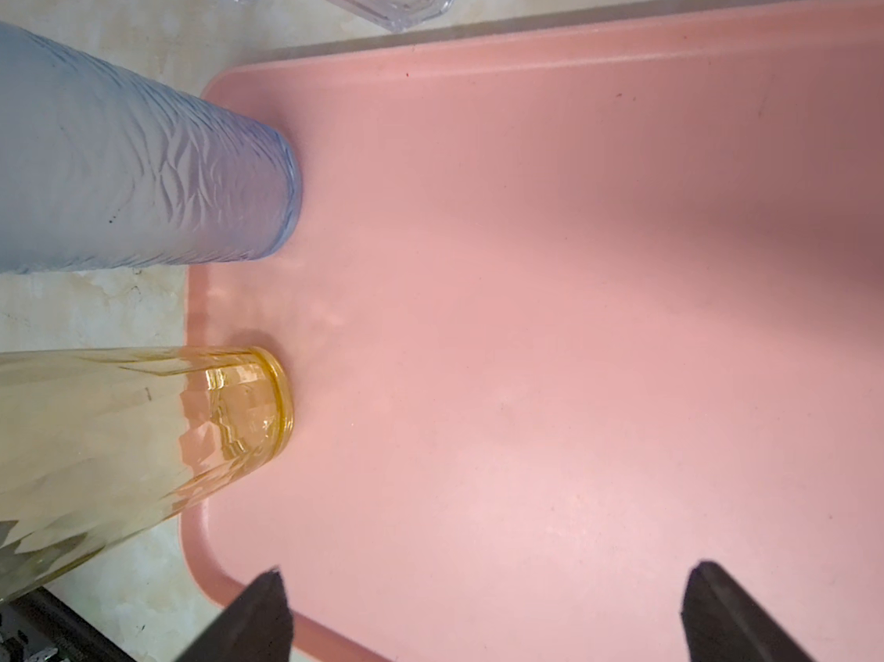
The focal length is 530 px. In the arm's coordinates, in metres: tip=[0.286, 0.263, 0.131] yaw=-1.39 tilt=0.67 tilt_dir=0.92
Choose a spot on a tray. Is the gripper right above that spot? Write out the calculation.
Tray: at (732, 335)
Where the gripper would land: (628, 442)
Offset right in the picture ≈ 0.035 m
Offset up in the picture ≈ 0.038 m
Picture right, in the arm's axes = (cos(yaw), sin(yaw)) = (cos(-1.39), sin(-1.39)) = (0.180, -0.984)
Picture up, in the arm's axes = (-sin(yaw), cos(yaw)) = (0.984, 0.180)
Move = offset right × picture right + offset up × picture up = 0.035 × (0.180, -0.984) + 0.038 × (0.984, 0.180) = (0.044, -0.028) m
Target = tip + move = (0.286, 0.263) + (0.044, -0.028) = (0.330, 0.235) m
Distance to move = √(0.044² + (-0.028)²) = 0.052 m
Lined up (within 0.02 m)? 0.052 ≥ 0.02, so no
